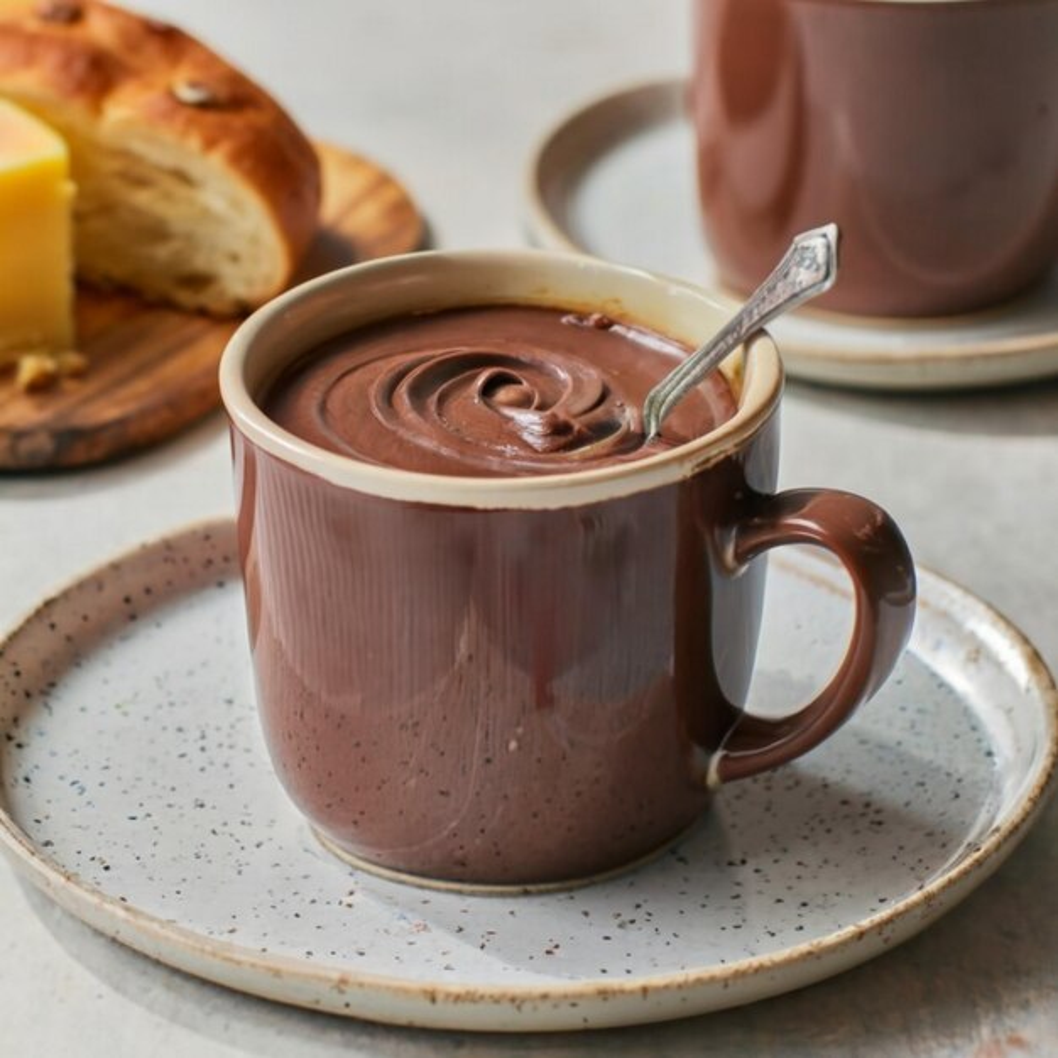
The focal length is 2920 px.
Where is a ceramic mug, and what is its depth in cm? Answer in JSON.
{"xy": [526, 602], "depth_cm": 44.8}
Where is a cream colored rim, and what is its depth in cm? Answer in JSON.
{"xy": [489, 286], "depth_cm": 51.1}
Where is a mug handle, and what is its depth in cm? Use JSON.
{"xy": [872, 617], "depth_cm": 45.8}
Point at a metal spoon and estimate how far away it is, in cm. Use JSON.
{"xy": [751, 318], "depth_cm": 47.1}
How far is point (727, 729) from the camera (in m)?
0.484
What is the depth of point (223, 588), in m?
0.561
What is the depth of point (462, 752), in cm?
46.1
